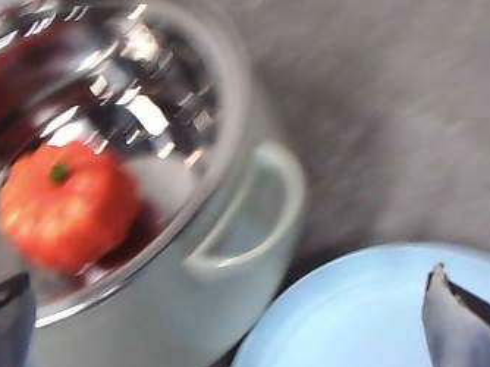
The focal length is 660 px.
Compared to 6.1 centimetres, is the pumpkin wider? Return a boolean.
true
